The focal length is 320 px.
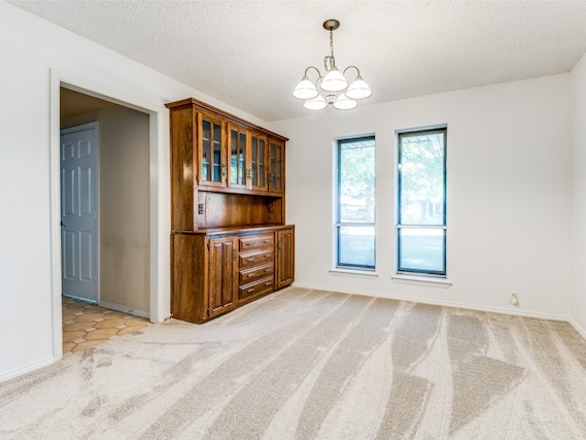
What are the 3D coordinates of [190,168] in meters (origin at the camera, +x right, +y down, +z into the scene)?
(-1.02, -0.51, 3.20)

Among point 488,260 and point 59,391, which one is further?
point 488,260

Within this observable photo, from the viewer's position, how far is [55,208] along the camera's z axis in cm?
239

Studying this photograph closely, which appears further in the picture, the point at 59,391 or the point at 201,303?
the point at 201,303

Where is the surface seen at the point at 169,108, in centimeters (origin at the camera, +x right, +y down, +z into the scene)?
(-126, -113, 329)

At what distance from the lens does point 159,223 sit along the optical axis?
3.22 meters

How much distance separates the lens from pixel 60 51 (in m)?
2.45

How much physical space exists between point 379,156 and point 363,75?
1.13 m

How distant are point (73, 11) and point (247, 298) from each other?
2981mm

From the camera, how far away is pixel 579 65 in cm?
294

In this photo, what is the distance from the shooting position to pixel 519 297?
340 centimetres

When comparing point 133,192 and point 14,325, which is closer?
point 14,325

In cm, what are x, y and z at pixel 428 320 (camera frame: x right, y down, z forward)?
(137, 102, 322)

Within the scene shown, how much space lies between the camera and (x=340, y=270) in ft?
14.4

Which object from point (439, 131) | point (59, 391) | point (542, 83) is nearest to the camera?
point (59, 391)

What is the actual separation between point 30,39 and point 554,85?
4597 mm

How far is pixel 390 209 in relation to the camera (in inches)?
159

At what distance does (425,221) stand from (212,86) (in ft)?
9.76

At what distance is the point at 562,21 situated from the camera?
2336 millimetres

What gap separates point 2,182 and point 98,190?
69.1 inches

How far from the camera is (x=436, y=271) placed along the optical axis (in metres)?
3.94

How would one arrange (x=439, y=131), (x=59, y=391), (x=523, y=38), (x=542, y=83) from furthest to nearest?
(x=439, y=131) > (x=542, y=83) > (x=523, y=38) > (x=59, y=391)

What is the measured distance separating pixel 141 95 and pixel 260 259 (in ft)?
7.07
